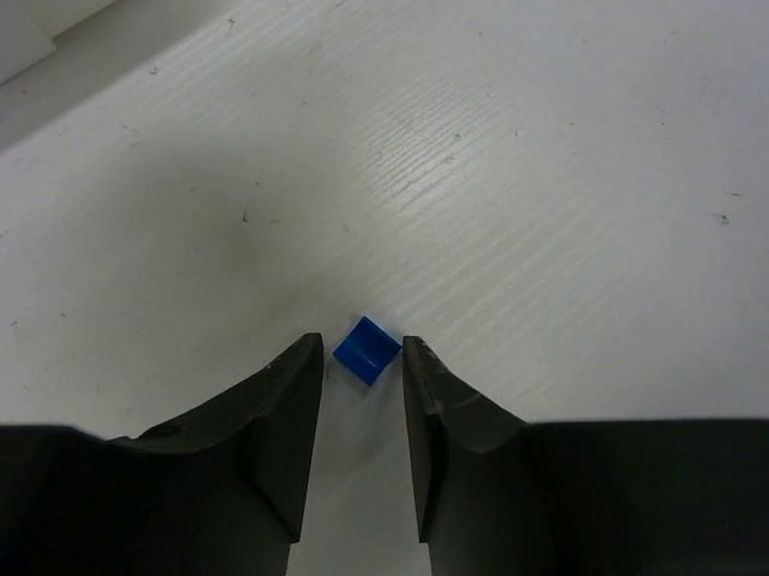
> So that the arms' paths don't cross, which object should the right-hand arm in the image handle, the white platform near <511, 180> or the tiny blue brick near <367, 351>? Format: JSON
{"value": "the white platform"}
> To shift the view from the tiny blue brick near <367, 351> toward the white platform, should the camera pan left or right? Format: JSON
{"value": "right"}
